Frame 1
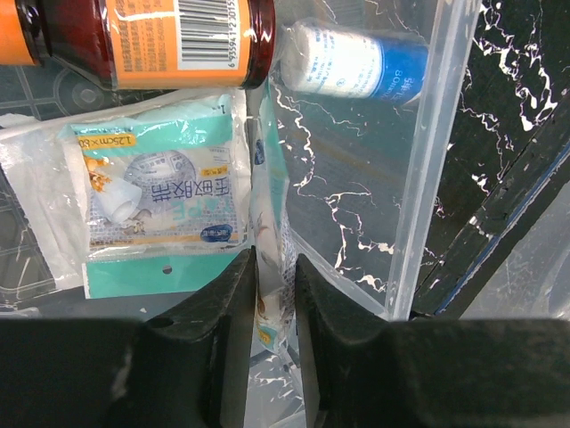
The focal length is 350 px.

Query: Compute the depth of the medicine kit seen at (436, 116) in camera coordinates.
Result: 8.2 centimeters.
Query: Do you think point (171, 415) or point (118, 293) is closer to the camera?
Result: Point (171, 415).
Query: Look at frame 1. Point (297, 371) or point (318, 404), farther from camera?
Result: Point (297, 371).
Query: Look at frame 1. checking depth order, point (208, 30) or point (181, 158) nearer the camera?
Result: Point (208, 30).
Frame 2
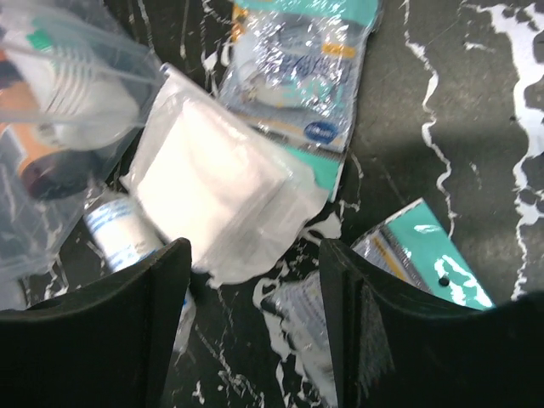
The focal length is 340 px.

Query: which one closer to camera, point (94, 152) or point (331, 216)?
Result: Point (331, 216).
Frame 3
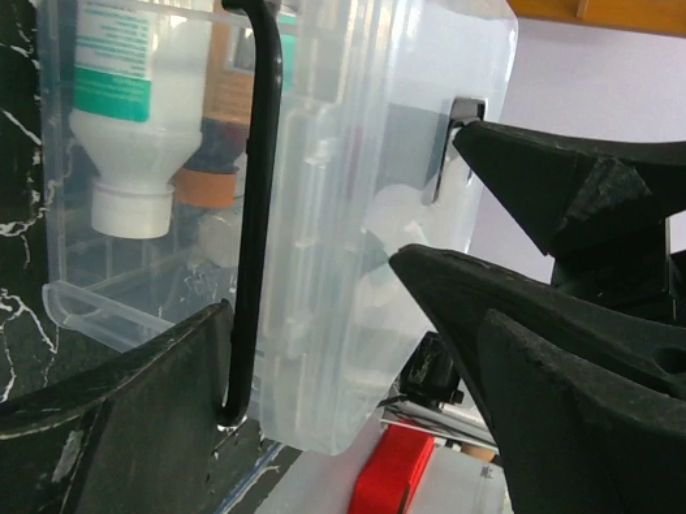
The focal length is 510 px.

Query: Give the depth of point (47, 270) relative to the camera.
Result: 20.5 centimeters.
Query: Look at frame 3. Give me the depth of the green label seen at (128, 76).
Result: 17.0 centimeters.
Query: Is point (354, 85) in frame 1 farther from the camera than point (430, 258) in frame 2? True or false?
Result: True.
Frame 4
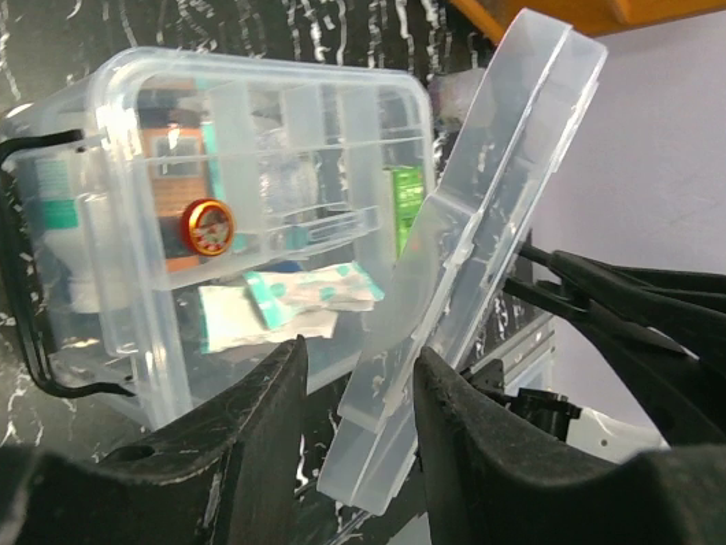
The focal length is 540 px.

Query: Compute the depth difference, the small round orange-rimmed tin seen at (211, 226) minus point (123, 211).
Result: 4.4 centimeters.
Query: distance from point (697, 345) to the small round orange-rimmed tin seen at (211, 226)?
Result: 19.4 centimeters.
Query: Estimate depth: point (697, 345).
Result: 18.1 centimeters.
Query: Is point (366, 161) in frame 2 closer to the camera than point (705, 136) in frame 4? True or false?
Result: True.
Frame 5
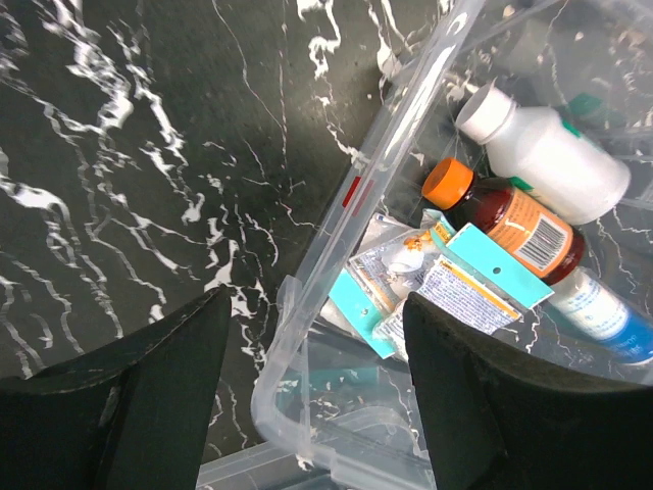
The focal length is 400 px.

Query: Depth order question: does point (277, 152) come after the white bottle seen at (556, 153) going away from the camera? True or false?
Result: True.
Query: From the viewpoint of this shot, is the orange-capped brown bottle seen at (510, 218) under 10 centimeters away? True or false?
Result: False.
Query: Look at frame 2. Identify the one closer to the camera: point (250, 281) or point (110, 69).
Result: Point (110, 69).
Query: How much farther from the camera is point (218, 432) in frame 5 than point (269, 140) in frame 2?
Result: 15.3 centimeters.
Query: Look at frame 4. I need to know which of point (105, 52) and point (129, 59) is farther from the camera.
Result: Point (105, 52).
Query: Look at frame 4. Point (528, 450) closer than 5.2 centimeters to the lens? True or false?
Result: False.
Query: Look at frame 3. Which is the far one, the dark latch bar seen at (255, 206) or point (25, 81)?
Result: Point (25, 81).
